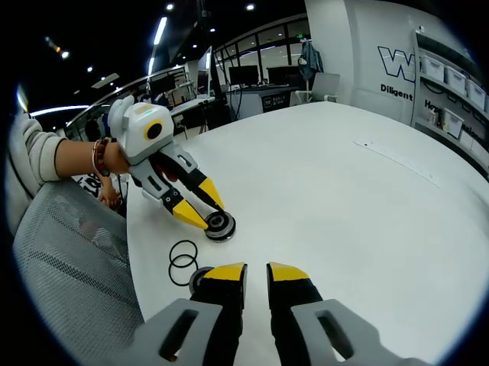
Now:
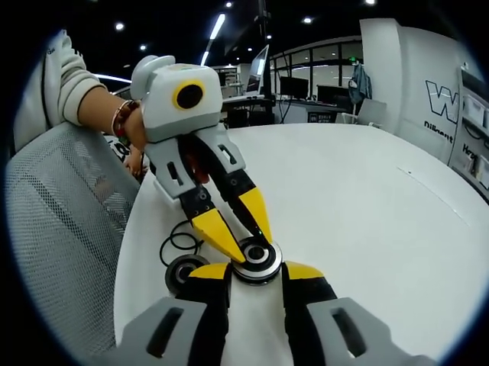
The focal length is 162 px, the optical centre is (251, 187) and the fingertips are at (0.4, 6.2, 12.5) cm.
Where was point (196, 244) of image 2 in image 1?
[193, 259]
